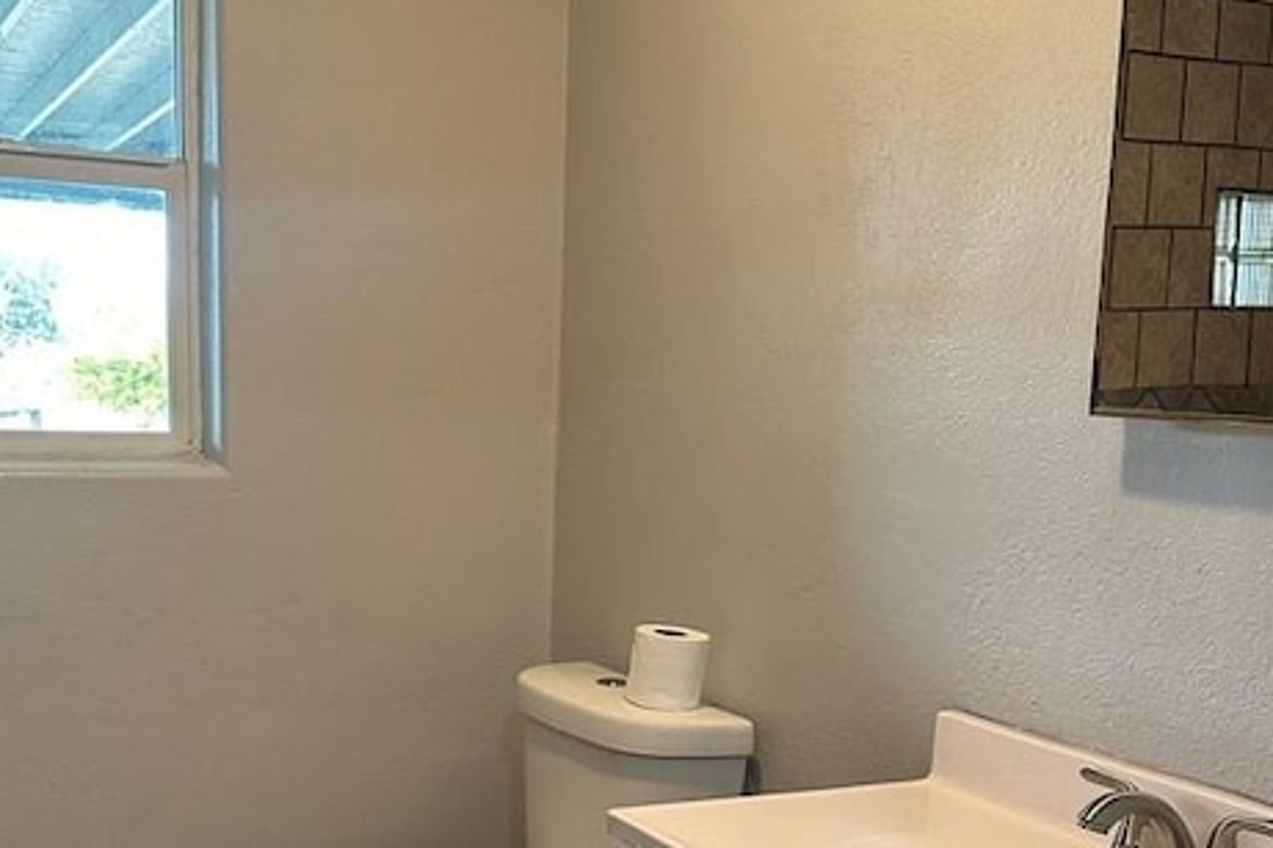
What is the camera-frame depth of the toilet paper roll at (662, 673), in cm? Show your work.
Opposite edges: (667, 625), (667, 712)
Real size across the line of sight ≈ 12.6 cm
Size in the image = 712 - 625 = 87 px
Focal length ≈ 1630 px
Depth = focal length × real size / size in the image = 1630 × 12.6 / 87 = 236.1 cm
